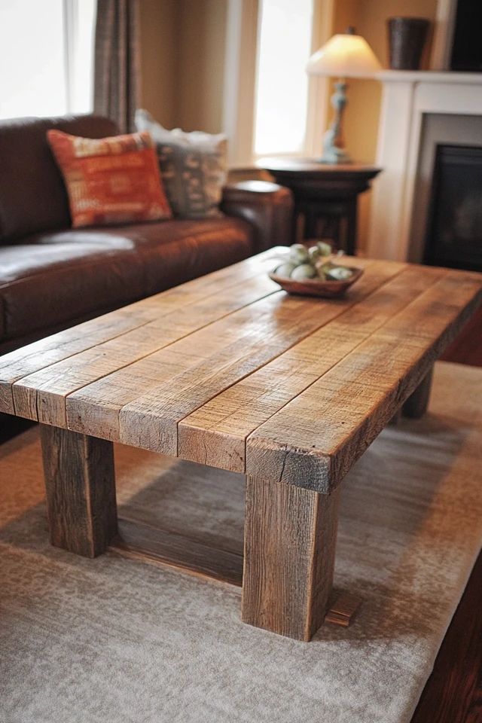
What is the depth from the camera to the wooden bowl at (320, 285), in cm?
232.4
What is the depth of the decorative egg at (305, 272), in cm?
232.8
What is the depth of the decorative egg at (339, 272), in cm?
234.4
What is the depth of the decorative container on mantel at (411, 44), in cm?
475.4
